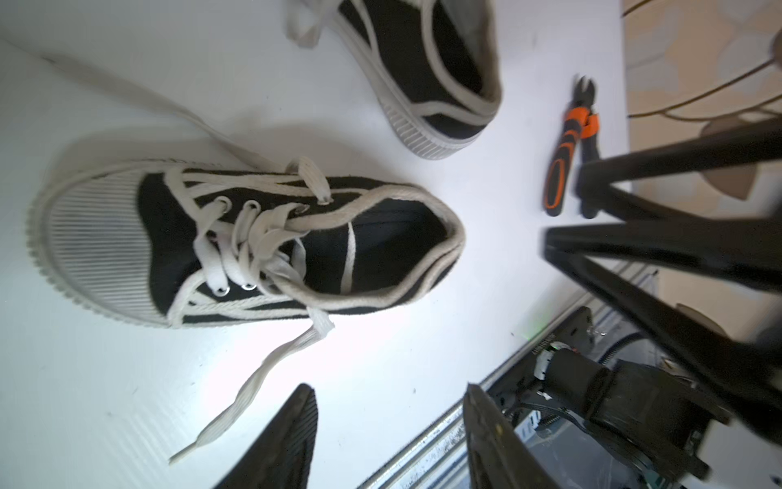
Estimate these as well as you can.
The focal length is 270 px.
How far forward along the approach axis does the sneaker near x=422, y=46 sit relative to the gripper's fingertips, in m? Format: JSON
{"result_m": 0.120}
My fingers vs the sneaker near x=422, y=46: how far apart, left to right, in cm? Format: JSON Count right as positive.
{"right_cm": 1.8}
